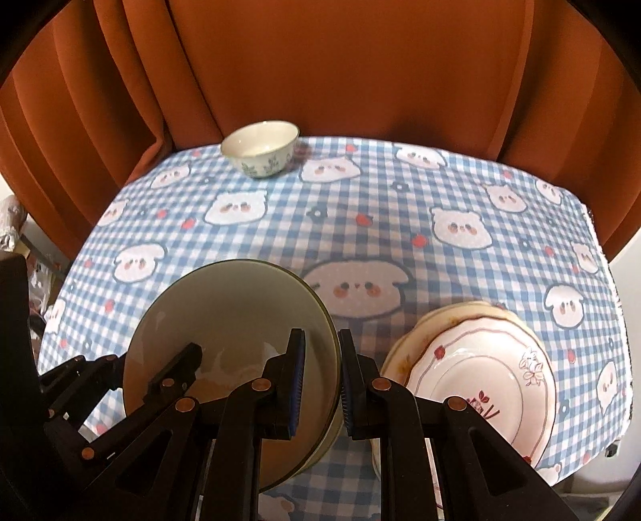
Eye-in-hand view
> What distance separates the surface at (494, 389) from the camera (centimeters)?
17.3cm
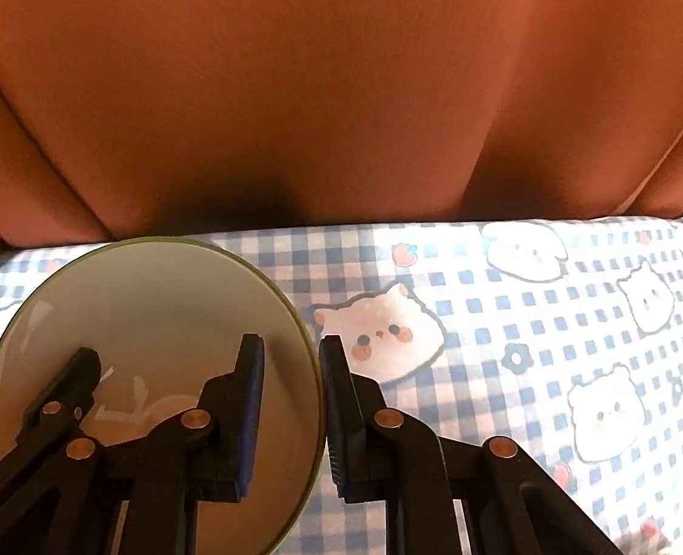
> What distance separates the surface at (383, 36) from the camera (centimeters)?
18.7cm
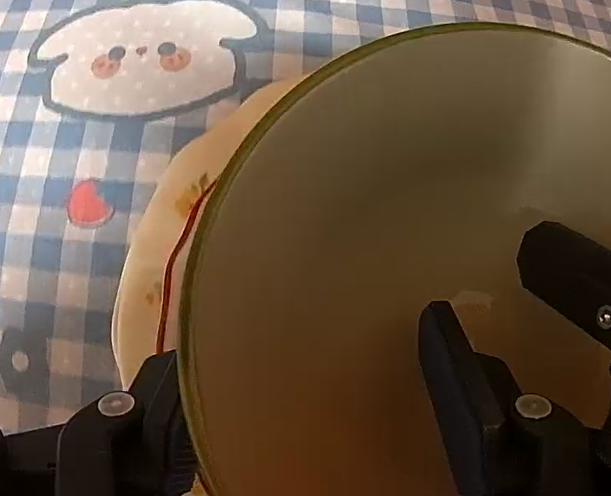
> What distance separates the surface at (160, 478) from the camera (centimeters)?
7.1cm
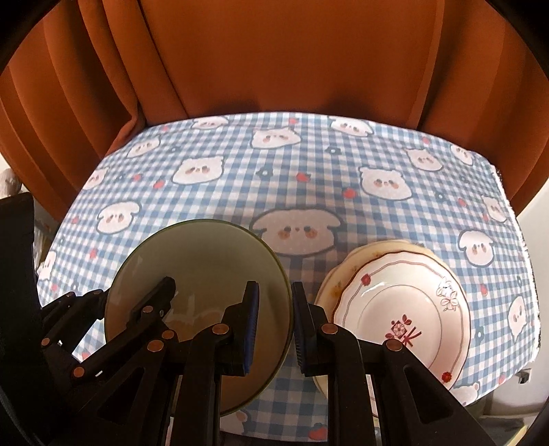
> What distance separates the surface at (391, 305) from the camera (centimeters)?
19.6cm
